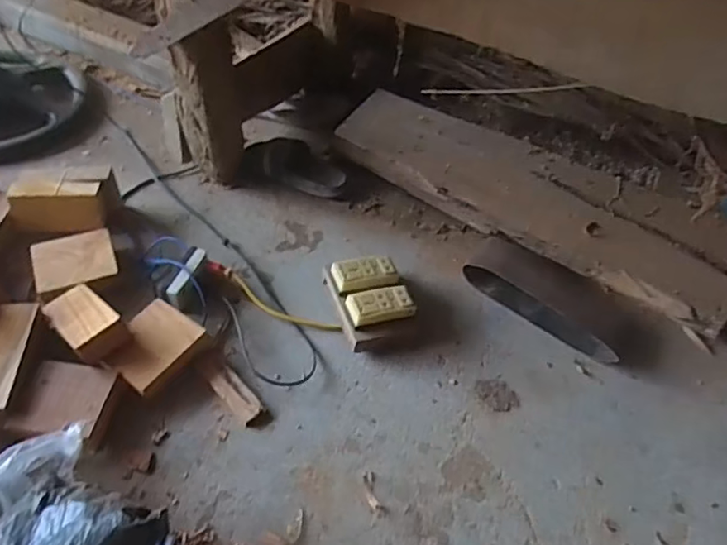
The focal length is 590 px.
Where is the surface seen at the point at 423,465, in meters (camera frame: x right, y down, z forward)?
(0.083, 0.264, 0.805)

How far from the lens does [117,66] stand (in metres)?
1.379

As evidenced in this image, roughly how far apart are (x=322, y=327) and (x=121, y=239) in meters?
0.388

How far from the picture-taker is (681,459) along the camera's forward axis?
856 millimetres

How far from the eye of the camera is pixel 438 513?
2.505 ft

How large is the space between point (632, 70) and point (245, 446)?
2.225ft

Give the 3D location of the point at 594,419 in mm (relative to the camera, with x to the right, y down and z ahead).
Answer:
(347, 222, 885)

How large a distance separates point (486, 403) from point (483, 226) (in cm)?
35.6

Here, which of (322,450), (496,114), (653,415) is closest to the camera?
(322,450)

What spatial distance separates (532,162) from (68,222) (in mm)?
864

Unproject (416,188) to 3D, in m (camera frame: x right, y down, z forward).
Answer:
(0.102, -0.162, 1.138)

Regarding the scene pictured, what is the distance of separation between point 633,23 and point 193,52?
621mm

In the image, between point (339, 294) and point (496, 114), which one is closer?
point (339, 294)

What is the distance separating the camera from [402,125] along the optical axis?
1.231 metres

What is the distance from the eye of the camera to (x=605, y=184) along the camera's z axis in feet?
3.796

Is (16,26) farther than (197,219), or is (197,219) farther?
(16,26)

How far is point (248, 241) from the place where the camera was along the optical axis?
105.6cm

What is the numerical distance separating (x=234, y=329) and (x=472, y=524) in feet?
1.454

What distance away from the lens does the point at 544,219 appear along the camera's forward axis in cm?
107.7

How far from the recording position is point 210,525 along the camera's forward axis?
2.394 feet

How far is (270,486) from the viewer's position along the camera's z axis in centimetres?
77.0

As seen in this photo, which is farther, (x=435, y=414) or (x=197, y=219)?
(x=197, y=219)

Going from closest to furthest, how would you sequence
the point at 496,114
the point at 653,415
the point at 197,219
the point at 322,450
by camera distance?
the point at 322,450
the point at 653,415
the point at 197,219
the point at 496,114
